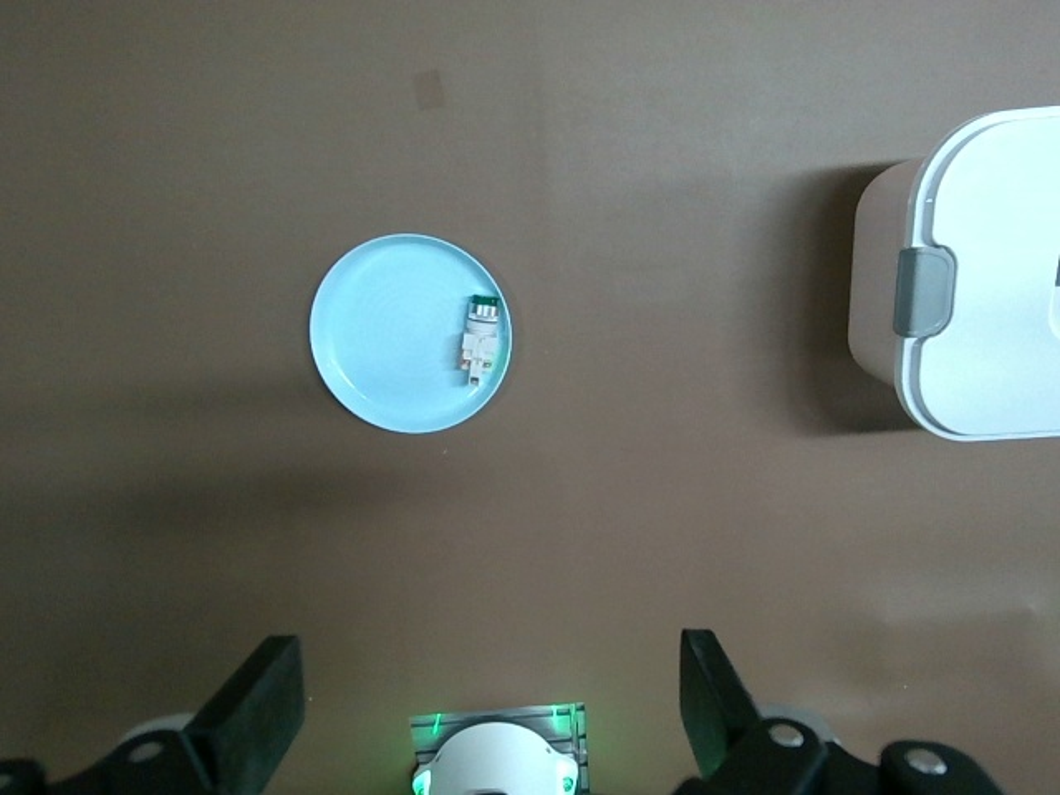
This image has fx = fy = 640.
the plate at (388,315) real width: 7 in
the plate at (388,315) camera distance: 24 in
